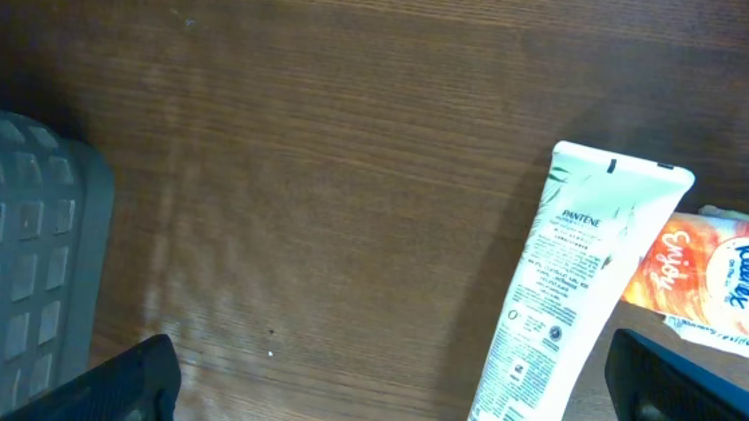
### How far should I advance the hand so its fingertips are level with the white Pantene tube in inches? Round it. Reply in plain English.
The white Pantene tube is 5 inches ahead.

### Need to know: does aligning with the white Pantene tube require a leftward move of the jaws?
No.

